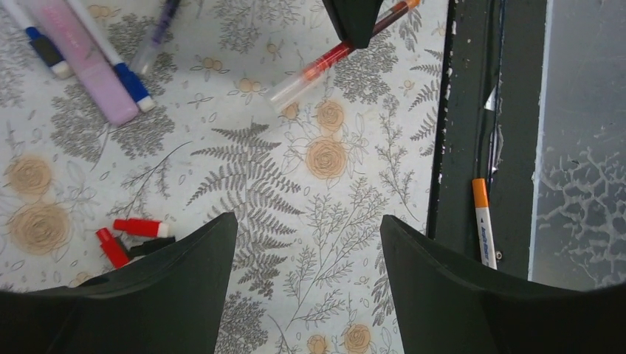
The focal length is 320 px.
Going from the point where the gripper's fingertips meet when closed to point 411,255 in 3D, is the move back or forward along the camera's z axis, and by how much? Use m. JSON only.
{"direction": "back", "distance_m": 0.044}

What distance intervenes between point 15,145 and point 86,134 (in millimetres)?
48

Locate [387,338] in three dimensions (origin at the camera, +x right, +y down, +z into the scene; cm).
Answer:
(7.1, 15.5, 30.9)

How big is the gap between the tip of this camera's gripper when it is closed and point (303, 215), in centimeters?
14.4

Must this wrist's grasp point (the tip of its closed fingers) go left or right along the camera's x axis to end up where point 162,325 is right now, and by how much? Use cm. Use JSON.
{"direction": "left", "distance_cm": 3.5}

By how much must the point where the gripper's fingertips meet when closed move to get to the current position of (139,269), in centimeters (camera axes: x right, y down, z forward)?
(-4.4, 0.5, -6.7)

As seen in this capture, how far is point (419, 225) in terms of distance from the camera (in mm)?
321

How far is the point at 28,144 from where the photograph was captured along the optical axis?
243 millimetres

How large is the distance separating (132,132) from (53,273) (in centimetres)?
12.5

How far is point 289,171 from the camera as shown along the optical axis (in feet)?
0.956

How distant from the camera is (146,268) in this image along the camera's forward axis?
84 mm

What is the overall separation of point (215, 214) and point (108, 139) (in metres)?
0.105

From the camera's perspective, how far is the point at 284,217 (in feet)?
0.947

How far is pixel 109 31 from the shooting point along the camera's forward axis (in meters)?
0.259

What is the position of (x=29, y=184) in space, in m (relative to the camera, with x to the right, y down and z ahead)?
(-0.221, 0.003, 0.243)

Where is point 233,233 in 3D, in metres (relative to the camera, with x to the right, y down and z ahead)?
(-0.038, 0.025, 0.148)

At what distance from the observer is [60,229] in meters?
0.246

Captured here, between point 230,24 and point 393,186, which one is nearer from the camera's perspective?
point 230,24

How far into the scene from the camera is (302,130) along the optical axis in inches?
11.63

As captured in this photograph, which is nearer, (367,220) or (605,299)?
(605,299)

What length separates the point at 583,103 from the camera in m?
0.375

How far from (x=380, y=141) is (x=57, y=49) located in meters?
0.280

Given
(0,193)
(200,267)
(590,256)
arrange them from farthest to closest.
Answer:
(590,256) > (0,193) > (200,267)

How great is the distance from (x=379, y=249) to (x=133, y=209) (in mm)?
222

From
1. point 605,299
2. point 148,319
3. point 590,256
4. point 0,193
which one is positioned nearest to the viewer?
point 605,299
